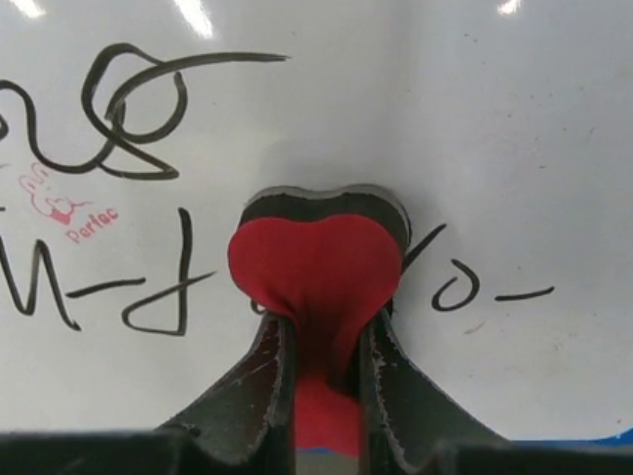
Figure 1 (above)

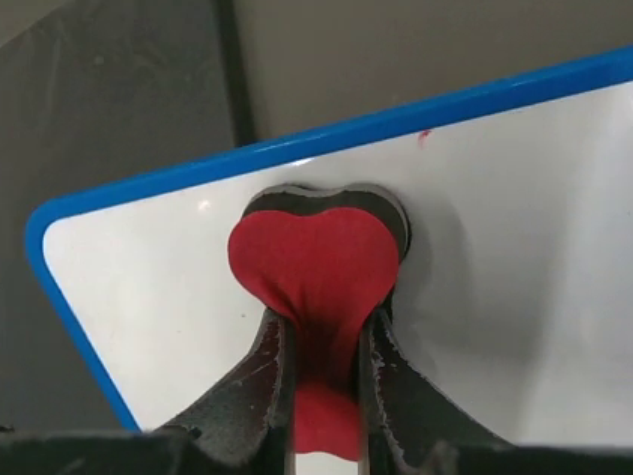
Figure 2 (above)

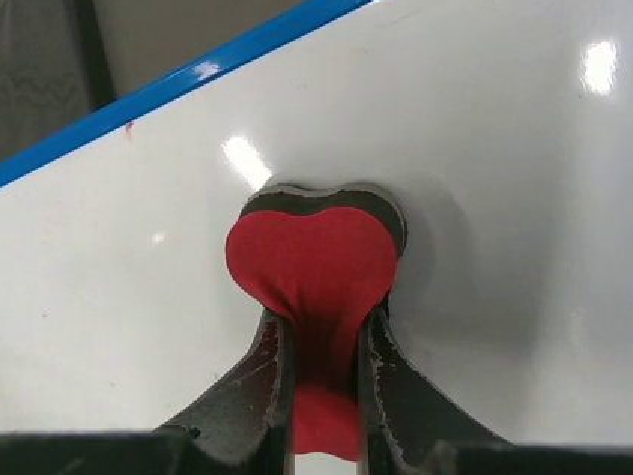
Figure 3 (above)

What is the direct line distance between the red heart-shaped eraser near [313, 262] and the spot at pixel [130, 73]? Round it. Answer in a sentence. The actual distance between the red heart-shaped eraser near [313, 262] and the spot at pixel [130, 73] is close to 28cm.
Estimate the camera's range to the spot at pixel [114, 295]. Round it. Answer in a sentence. The spot at pixel [114, 295] has a depth from the camera of 17cm.
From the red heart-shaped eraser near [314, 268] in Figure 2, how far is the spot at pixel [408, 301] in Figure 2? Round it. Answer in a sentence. A straight line from the red heart-shaped eraser near [314, 268] in Figure 2 to the spot at pixel [408, 301] in Figure 2 would be 3cm long.
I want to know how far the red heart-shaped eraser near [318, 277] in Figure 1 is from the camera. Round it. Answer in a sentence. The red heart-shaped eraser near [318, 277] in Figure 1 sits 13cm from the camera.
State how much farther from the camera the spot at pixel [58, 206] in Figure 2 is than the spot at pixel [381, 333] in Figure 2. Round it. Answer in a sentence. How much farther the spot at pixel [58, 206] in Figure 2 is than the spot at pixel [381, 333] in Figure 2 from the camera: 5cm.
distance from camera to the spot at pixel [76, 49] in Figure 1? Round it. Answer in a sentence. The range from the camera to the spot at pixel [76, 49] in Figure 1 is 14cm.
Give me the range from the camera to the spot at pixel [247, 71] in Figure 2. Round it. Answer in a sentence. The depth of the spot at pixel [247, 71] in Figure 2 is 34cm.
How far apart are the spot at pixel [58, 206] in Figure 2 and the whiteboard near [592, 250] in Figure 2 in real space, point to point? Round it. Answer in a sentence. A string stretched from the spot at pixel [58, 206] in Figure 2 to the whiteboard near [592, 250] in Figure 2 would measure 14cm.
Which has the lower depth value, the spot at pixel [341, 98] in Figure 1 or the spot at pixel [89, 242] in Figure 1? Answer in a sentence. Of the two, the spot at pixel [341, 98] in Figure 1 and the spot at pixel [89, 242] in Figure 1, the one nearest the camera is the spot at pixel [341, 98] in Figure 1.
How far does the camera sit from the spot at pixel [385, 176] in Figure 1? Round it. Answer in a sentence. Seen from the camera, the spot at pixel [385, 176] in Figure 1 lies at a depth of 15cm.
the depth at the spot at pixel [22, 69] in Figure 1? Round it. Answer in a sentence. The spot at pixel [22, 69] in Figure 1 has a depth from the camera of 14cm.
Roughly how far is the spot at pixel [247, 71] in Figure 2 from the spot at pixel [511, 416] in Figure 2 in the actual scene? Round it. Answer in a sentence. In the real scene, the spot at pixel [247, 71] in Figure 2 and the spot at pixel [511, 416] in Figure 2 are separated by 26cm, point to point.
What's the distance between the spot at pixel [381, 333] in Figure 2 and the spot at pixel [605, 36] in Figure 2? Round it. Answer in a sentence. From the spot at pixel [381, 333] in Figure 2 to the spot at pixel [605, 36] in Figure 2 it is 21cm.
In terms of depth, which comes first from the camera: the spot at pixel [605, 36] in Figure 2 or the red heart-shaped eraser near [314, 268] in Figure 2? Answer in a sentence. In the depth comparison of the spot at pixel [605, 36] in Figure 2 and the red heart-shaped eraser near [314, 268] in Figure 2, the closer one is the red heart-shaped eraser near [314, 268] in Figure 2.
